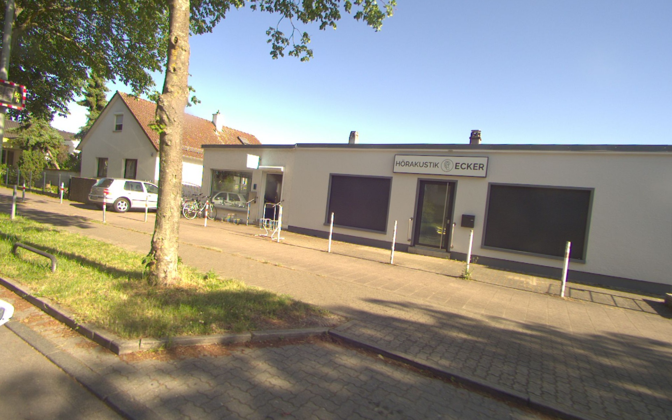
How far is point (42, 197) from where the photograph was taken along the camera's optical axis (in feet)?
61.7

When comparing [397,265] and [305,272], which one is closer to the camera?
[305,272]

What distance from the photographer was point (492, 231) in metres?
10.4

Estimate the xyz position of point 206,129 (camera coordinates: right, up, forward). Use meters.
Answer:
(-9.52, 6.28, 25.11)

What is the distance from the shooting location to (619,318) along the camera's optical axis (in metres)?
5.96

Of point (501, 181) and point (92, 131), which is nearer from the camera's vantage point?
point (501, 181)

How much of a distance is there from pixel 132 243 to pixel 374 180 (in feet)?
25.5

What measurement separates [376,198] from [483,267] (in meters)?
4.20

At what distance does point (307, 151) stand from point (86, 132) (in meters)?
22.7

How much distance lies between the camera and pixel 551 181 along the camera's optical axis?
962cm

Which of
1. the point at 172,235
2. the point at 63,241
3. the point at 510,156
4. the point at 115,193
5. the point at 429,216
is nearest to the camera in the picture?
the point at 172,235

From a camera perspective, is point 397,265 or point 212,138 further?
point 212,138

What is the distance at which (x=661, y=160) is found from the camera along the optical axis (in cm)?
847

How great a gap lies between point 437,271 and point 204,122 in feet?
75.2

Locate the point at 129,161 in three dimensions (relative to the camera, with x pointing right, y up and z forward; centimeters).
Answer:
(-1278, 339, 2118)

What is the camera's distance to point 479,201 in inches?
416

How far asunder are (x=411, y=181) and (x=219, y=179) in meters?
10.2

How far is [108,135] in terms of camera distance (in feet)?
71.5

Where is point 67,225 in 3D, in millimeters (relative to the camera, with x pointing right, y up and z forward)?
(-7890, -174, 10107)

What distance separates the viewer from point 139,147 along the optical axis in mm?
19920

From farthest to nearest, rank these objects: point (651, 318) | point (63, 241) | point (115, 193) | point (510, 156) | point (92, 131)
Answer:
point (92, 131) > point (115, 193) > point (510, 156) > point (63, 241) > point (651, 318)

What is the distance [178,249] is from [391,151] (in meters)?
8.78

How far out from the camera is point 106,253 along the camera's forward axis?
6595 mm
